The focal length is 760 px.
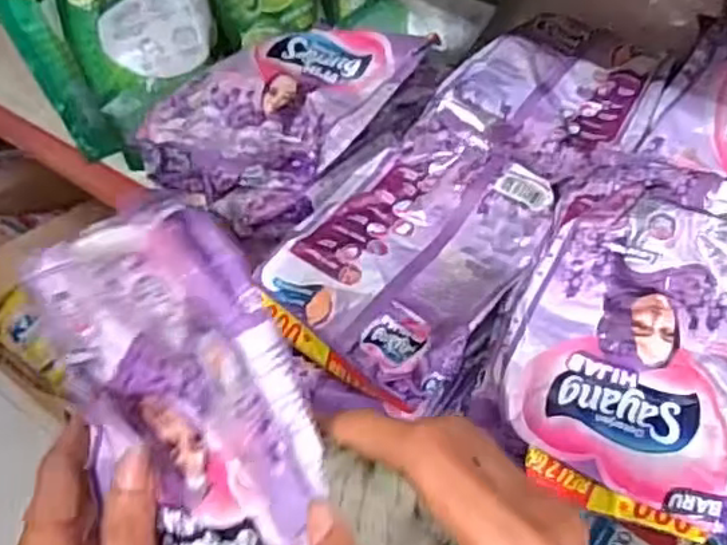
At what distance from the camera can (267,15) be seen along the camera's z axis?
2.218ft

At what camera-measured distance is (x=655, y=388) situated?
1.213 feet

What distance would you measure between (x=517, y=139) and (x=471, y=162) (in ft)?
0.183

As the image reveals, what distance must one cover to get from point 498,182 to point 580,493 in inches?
7.88

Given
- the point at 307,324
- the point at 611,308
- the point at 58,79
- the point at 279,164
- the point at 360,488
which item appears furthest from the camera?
the point at 58,79

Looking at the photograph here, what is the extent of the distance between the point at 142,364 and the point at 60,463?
7.1 centimetres

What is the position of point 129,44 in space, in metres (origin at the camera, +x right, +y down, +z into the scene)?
(-0.175, -0.173, 0.620)

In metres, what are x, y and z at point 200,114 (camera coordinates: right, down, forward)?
(-0.110, -0.108, 0.552)

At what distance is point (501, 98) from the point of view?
537mm

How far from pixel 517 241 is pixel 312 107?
18.9cm

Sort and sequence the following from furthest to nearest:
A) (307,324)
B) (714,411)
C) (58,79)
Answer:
(58,79), (307,324), (714,411)

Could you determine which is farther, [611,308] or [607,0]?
[607,0]

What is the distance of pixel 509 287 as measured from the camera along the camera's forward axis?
16.85 inches

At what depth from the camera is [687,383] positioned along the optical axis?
0.368 m

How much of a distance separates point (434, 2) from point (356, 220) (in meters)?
0.234

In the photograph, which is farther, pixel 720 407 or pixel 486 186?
pixel 486 186

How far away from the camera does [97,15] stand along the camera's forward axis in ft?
1.925

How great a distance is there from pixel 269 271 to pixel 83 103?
11.10 inches

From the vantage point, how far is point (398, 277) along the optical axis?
0.449m

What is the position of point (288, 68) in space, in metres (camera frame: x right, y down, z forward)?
(-0.053, -0.148, 0.577)

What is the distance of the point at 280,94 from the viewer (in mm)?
562

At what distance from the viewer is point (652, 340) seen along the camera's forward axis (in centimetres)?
38.0

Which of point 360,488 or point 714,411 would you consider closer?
point 360,488
